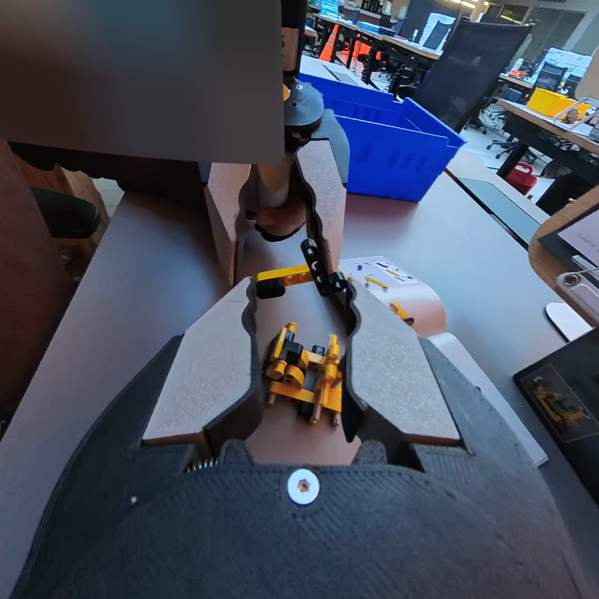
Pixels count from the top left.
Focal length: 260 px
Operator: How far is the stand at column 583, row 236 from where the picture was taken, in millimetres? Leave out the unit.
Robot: 254
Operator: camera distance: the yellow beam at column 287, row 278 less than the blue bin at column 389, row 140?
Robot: Yes
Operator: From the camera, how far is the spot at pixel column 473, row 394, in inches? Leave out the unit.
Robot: 2.8
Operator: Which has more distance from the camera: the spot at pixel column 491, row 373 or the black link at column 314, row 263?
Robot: spot at pixel column 491, row 373
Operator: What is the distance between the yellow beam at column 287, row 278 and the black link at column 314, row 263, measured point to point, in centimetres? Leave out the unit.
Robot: 1.7
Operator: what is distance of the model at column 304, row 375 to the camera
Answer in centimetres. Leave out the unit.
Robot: 19.0
